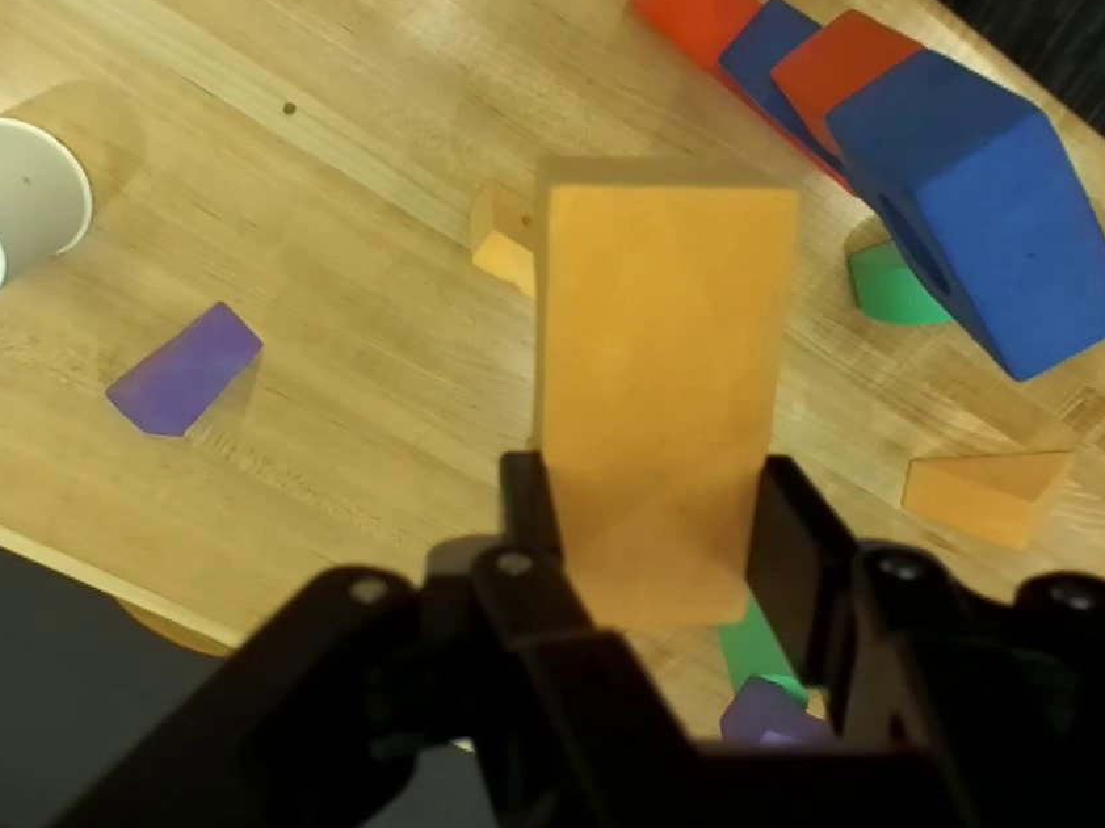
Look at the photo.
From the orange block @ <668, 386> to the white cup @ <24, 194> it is 421mm.
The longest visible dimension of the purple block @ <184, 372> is 90mm.
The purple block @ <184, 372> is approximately 44mm in width.
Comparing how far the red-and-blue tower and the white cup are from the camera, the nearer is the red-and-blue tower.
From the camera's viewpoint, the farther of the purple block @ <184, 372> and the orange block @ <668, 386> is the purple block.
